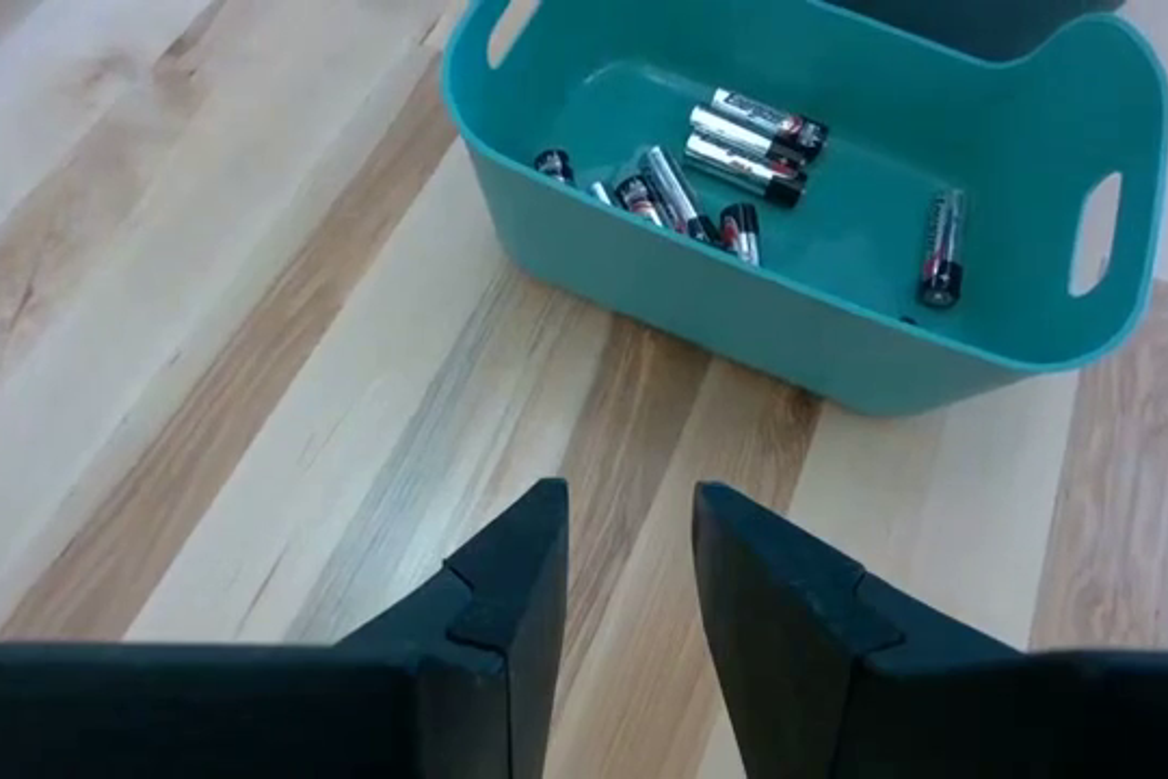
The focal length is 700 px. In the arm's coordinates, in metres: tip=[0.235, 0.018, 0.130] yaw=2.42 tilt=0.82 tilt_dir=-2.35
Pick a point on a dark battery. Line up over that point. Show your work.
Dark battery: at (941, 271)
Where the gripper would land: (580, 639)
Error right in the picture ≈ 0.133 m
Error up in the picture ≈ 0.128 m
Picture right, in the arm's axes = (cos(yaw), sin(yaw)) = (cos(2.42), sin(2.42)) = (-0.751, 0.661)
Picture up, in the arm's axes = (-sin(yaw), cos(yaw)) = (-0.661, -0.751)
Move = error right · picture right + error up · picture up = 0.133 · (-0.751, 0.661) + 0.128 · (-0.661, -0.751) = (-0.184, -0.008) m
Goal = tip + move = (0.235, 0.018) + (-0.184, -0.008) = (0.051, 0.010) m
Distance to move = √((-0.184)² + (-0.008)²) = 0.184 m
Lined up before the move (within 0.02 m)? 0.184 ≥ 0.02, so no
